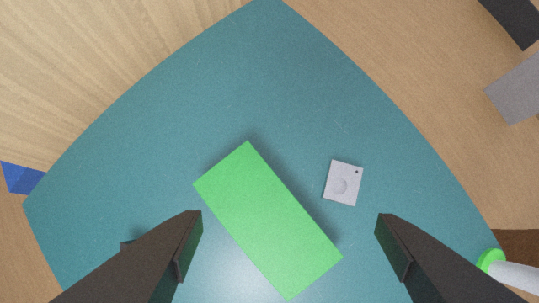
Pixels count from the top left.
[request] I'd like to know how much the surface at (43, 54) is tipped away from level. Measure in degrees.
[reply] 90°
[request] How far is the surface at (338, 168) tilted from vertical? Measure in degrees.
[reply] 90°
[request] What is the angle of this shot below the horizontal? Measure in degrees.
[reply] 77°
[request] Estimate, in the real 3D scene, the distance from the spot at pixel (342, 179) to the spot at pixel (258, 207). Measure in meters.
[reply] 0.152 meters
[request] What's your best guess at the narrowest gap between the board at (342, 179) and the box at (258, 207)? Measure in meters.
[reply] 0.038 meters
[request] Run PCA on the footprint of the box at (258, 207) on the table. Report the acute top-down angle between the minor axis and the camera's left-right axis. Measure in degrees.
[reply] 39°
